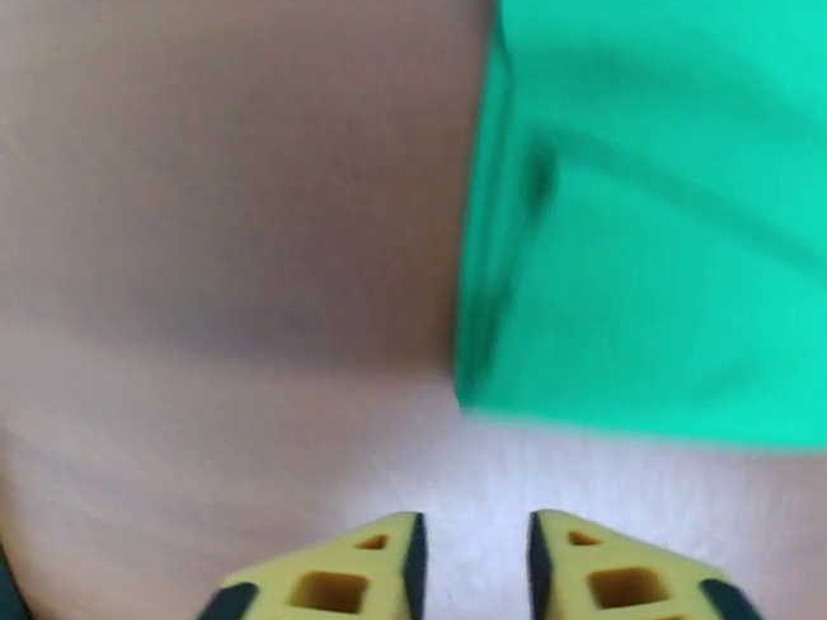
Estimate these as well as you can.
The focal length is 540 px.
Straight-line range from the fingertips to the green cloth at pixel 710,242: 12.2 cm.
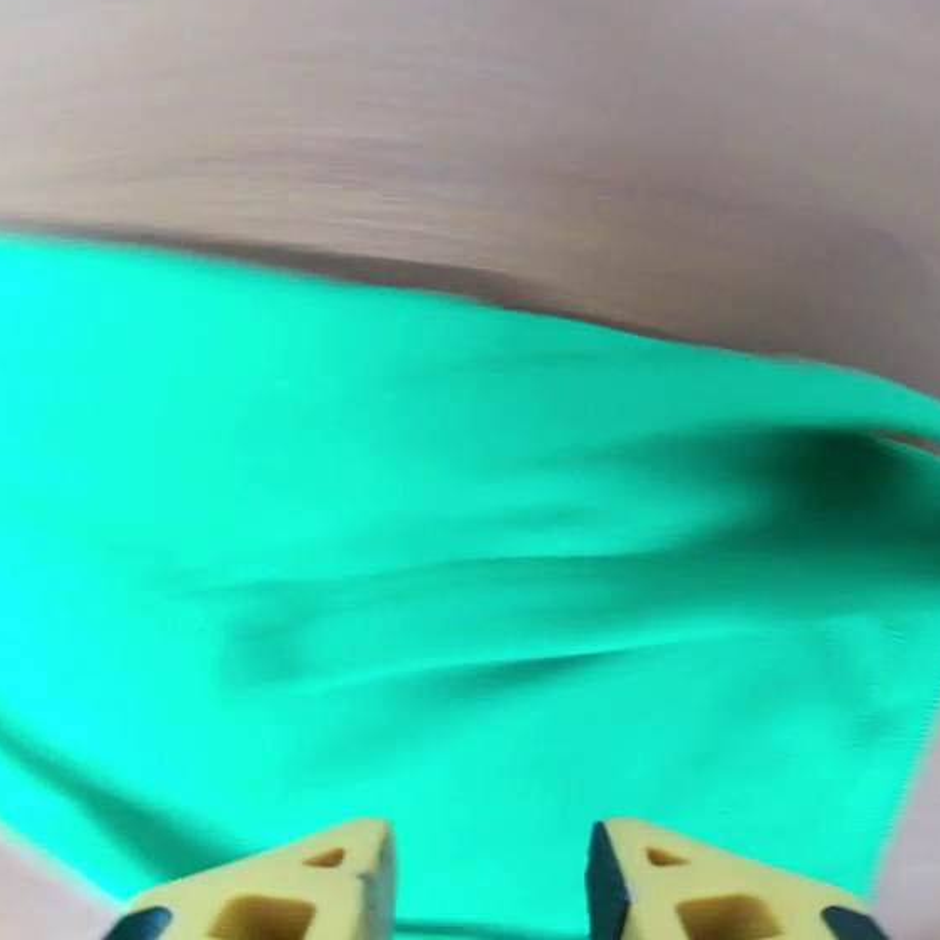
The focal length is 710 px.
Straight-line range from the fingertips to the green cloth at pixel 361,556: 9.3 cm.
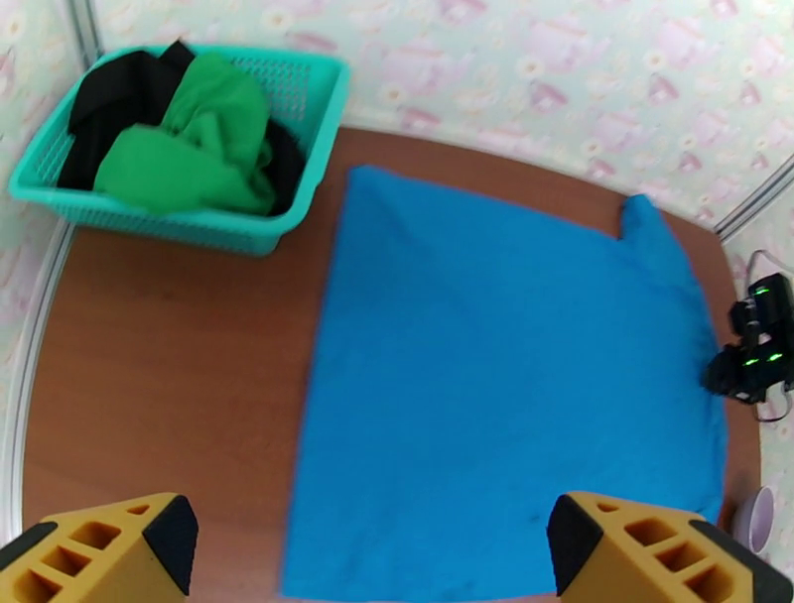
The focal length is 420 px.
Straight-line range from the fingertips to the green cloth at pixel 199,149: 33.1 cm.
